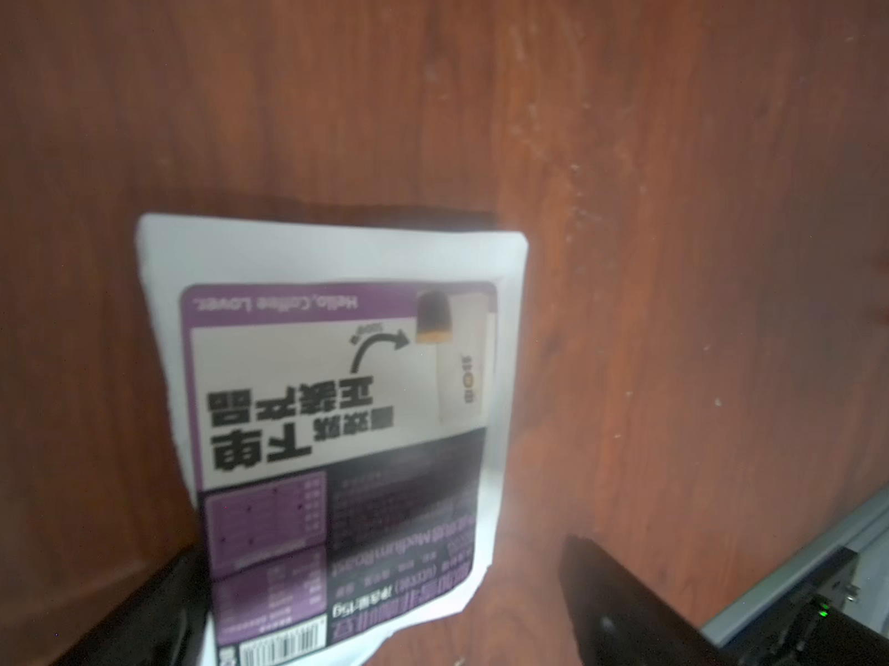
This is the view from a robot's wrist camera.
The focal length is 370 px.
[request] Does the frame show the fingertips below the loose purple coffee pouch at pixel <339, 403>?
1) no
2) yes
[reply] 2)
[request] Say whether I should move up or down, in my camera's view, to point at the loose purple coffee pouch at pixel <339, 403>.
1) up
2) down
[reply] 1)
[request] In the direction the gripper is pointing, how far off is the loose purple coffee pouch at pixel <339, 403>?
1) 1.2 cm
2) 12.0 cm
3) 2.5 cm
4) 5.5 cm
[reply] 1)
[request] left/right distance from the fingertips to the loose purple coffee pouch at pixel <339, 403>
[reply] 1.3 cm to the left
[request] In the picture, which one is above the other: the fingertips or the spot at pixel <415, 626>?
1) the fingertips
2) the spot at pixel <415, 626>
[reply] 1)
